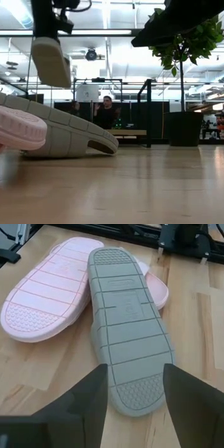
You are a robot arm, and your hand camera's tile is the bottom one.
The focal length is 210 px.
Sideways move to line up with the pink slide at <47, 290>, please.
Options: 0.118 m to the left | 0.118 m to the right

0.118 m to the left

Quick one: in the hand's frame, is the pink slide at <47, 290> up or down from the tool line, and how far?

0.010 m up

